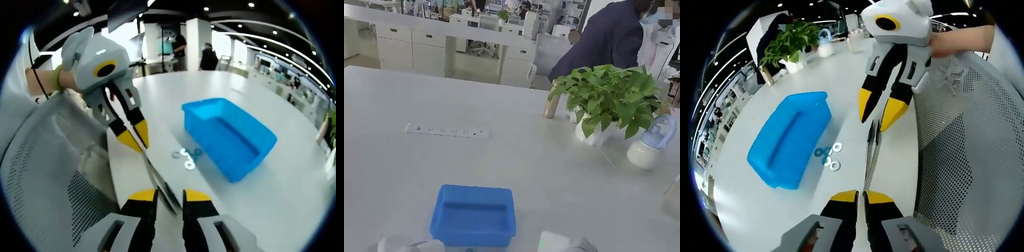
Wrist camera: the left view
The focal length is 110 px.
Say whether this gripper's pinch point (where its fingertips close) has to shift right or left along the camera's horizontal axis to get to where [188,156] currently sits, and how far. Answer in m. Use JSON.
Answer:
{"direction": "right", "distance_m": 0.028}

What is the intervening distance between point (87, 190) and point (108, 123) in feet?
0.39

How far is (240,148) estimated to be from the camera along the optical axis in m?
0.18

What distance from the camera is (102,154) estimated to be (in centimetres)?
20.6

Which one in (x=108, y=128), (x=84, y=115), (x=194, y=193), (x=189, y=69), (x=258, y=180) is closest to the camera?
(x=194, y=193)

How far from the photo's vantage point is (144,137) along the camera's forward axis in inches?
7.29

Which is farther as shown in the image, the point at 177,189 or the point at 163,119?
the point at 163,119

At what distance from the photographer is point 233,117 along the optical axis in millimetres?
222

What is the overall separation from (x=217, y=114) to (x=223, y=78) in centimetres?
54.9

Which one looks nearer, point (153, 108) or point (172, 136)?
point (172, 136)

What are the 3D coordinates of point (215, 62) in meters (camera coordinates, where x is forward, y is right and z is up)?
(1.430, 0.746, 1.186)

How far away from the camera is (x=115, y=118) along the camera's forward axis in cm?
15.5

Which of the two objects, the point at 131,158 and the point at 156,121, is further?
the point at 156,121

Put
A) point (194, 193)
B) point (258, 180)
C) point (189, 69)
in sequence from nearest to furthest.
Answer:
1. point (194, 193)
2. point (258, 180)
3. point (189, 69)

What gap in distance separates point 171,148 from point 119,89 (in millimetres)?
133

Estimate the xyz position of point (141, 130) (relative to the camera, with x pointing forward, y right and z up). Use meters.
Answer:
(0.180, -0.045, 0.006)

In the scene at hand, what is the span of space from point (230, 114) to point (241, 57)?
248.51 inches

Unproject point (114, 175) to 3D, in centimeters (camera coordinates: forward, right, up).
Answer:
(15.8, -8.9, -6.6)

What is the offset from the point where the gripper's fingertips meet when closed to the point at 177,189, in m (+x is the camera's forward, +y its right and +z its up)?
(0.015, 0.007, -0.014)

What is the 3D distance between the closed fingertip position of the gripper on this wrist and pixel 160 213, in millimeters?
42

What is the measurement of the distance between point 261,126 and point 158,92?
1.197 feet

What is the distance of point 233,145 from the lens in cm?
19.2

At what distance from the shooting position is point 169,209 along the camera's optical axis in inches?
4.73

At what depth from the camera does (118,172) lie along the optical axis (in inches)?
6.41

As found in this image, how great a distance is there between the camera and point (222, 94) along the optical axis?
395 mm

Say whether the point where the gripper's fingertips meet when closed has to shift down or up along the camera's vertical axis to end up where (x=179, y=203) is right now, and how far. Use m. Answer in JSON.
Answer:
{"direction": "down", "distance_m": 0.028}

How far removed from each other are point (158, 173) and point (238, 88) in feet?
1.92
